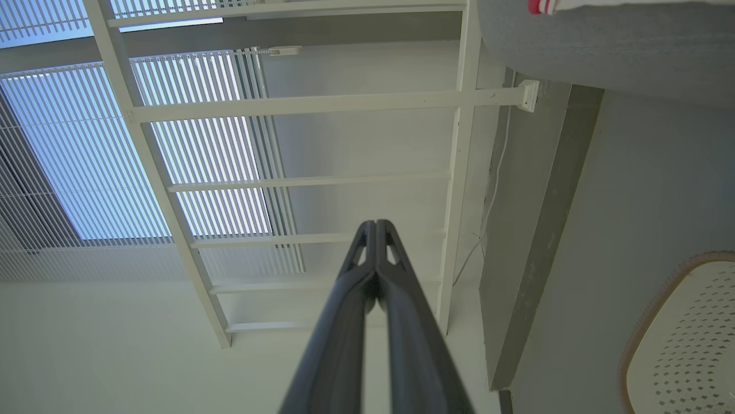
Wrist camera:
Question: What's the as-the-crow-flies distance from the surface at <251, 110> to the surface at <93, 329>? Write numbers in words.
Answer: One hundred thirty-four centimetres

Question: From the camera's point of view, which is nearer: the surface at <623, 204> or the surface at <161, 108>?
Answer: The surface at <623, 204>

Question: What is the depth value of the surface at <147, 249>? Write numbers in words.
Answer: One hundred twenty-three centimetres

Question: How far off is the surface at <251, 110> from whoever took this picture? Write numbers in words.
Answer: Seventy centimetres

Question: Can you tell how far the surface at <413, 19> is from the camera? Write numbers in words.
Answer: Seventy-eight centimetres

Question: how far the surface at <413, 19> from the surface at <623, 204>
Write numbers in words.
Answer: Sixty-nine centimetres

